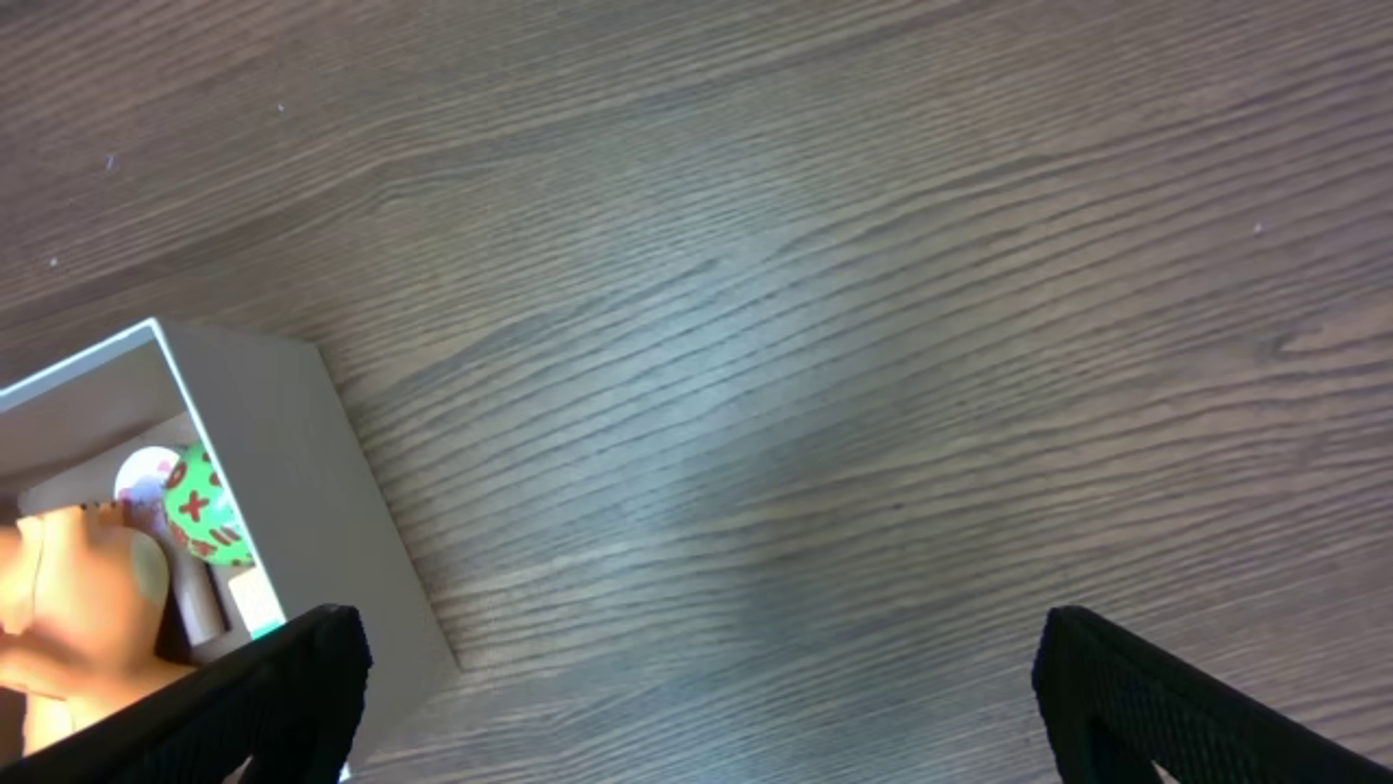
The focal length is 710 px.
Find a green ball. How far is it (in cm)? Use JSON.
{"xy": [205, 523], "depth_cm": 29.7}
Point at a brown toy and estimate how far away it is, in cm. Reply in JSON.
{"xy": [83, 573], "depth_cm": 30.3}
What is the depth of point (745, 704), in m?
0.344
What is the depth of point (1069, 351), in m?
0.339
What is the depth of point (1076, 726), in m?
0.084
